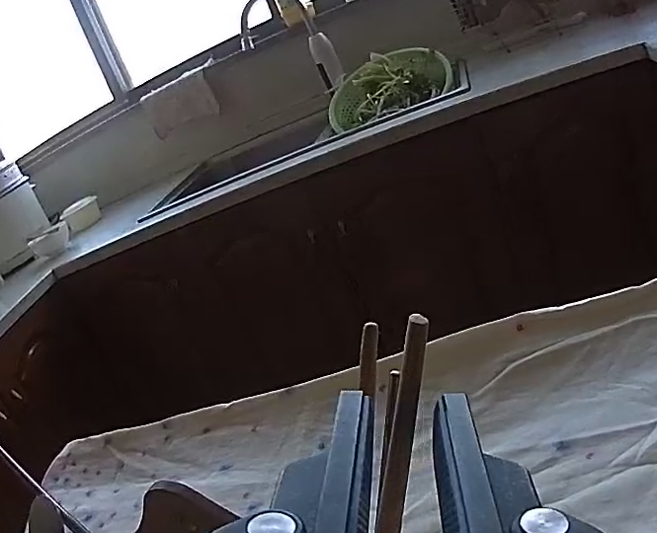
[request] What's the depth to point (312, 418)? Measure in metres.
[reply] 0.490 m.
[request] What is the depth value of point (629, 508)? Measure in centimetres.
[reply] 29.2 cm.
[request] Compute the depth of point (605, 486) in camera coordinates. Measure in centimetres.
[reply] 31.6 cm.
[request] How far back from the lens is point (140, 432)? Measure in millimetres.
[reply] 585 mm.
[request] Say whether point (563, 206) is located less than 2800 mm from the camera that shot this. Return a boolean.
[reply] True
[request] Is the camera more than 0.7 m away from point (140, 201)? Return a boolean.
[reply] True
